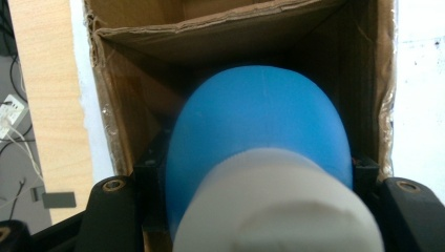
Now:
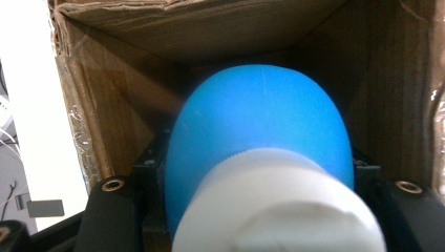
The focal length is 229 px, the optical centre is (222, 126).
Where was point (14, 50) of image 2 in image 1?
[32, 54]
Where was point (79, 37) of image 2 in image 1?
[109, 51]
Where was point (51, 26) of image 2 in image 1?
[90, 44]
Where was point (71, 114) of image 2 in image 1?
[104, 111]
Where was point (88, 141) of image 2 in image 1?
[115, 131]
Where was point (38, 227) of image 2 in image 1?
[52, 218]
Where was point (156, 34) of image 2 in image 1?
[167, 46]
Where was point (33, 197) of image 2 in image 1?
[47, 190]
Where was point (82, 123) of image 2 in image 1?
[111, 118]
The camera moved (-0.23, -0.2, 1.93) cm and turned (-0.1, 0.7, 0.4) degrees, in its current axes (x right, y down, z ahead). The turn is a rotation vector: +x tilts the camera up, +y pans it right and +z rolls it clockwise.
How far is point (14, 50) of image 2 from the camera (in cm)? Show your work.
Same point in image 1: (32, 54)
Lens distortion: small
Corrected for the turn = (32, 54) rotated by (0.1, -0.7, -0.4) degrees = (27, 54)
Shift in x = 27 - 14 = 13 px
Pixels from centre = 27 - 222 = -195 px
Depth = (focal length * move right - pixels from centre * move ahead) / shift = (229 * (-0.23) - (-195) * 1.93) / 13 = (-52.67 - (-376.35)) / 13 = 323.68 / 13 = 24.9 cm
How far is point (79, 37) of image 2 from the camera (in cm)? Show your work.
Same point in image 1: (109, 51)
Lens distortion: small
Corrected for the turn = (109, 51) rotated by (0.1, -0.7, -0.4) degrees = (105, 51)
Shift in x = 105 - 79 = 26 px
Pixels from centre = 105 - 222 = -117 px
Depth = (focal length * move right - pixels from centre * move ahead) / shift = (229 * (-0.23) - (-117) * 1.93) / 26 = (-52.67 - (-225.81)) / 26 = 173.14 / 26 = 6.7 cm
